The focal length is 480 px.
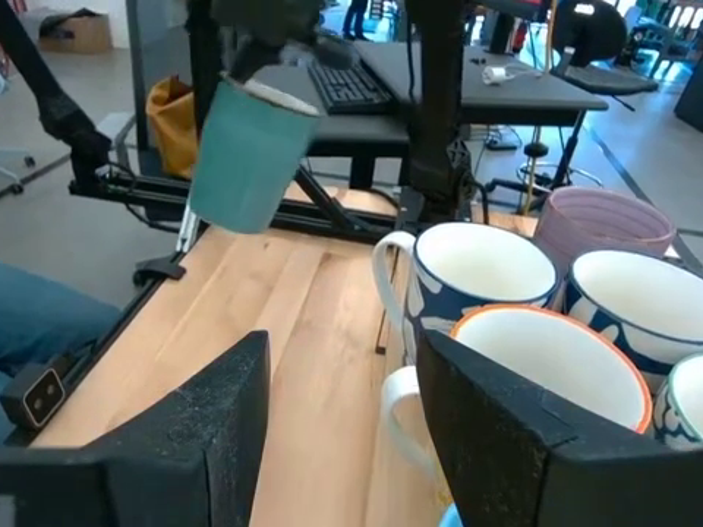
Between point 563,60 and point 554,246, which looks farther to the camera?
point 563,60

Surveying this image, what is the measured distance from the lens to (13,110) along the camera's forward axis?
3551 mm

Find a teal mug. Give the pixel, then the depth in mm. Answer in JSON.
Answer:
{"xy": [254, 158], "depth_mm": 389}

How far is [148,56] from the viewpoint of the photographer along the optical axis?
1.695m

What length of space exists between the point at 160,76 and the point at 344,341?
1.536 meters

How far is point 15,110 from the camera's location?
11.663 ft

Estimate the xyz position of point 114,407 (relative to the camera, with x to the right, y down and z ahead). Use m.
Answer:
(-0.245, 0.150, 0.466)

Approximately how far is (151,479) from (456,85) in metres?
0.622

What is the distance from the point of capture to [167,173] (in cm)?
157.7

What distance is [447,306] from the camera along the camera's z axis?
275mm

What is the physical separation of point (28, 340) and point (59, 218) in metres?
1.952

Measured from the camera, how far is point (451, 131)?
0.638m

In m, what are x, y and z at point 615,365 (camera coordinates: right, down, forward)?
(0.123, 0.048, 0.234)

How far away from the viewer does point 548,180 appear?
3.038 m

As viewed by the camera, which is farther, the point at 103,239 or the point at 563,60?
the point at 563,60

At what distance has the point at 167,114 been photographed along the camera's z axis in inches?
59.05

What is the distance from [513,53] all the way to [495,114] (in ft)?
1.604
